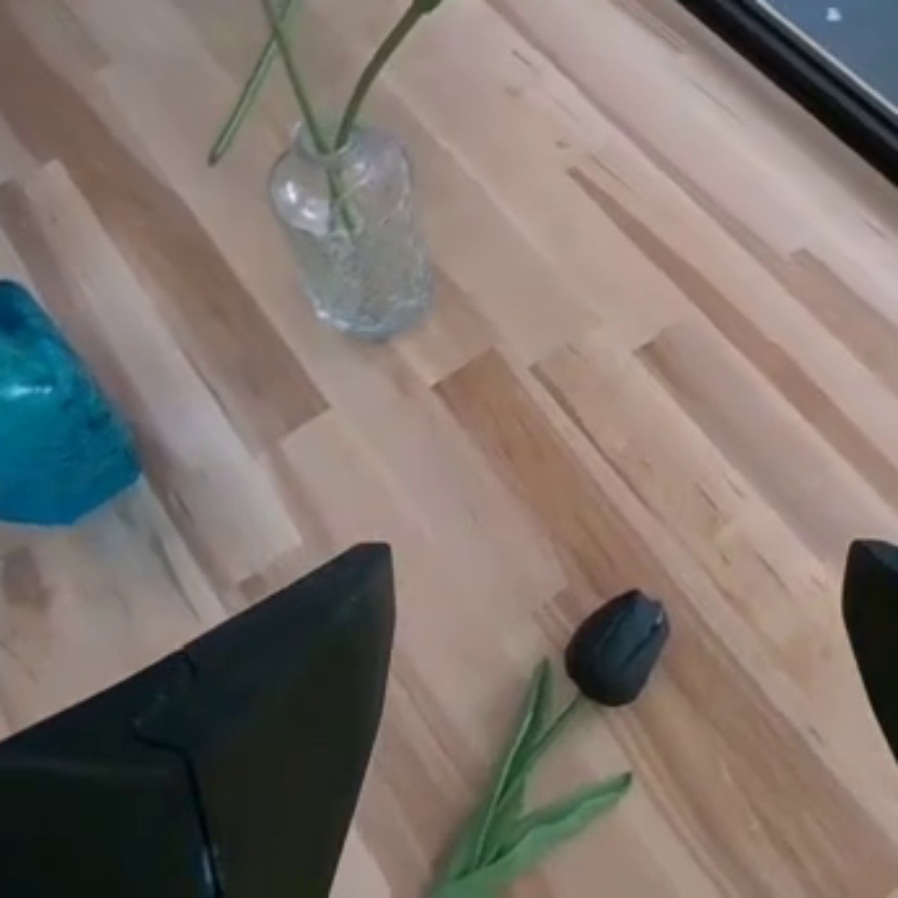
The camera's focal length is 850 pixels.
(1) Annotating this image, I draw a line starting at the blue vase and ending at the gripper. Does it head left or right?
Options: left | right
Solution: right
(2) If the blue vase swapped spots with whatever lies at the centre of the frame, would the blue vase head right or left?
Options: left | right
Solution: right
